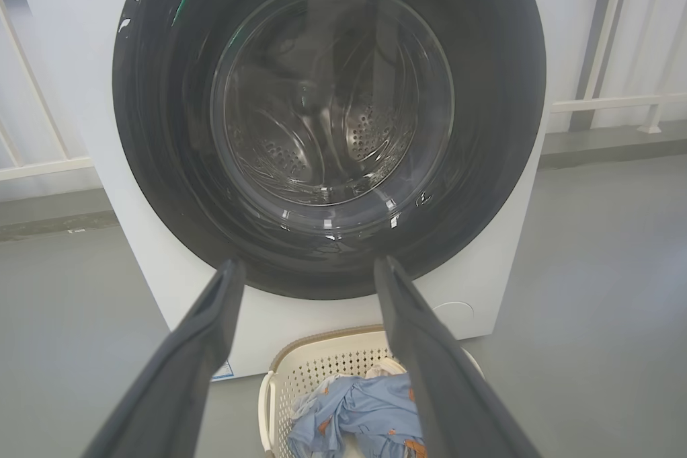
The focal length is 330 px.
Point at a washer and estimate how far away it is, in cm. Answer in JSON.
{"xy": [308, 107], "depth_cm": 43.7}
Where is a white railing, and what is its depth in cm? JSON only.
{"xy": [21, 169], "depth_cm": 103.5}
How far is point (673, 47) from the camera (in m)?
1.191
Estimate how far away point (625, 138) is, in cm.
134.2
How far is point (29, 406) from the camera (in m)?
0.590
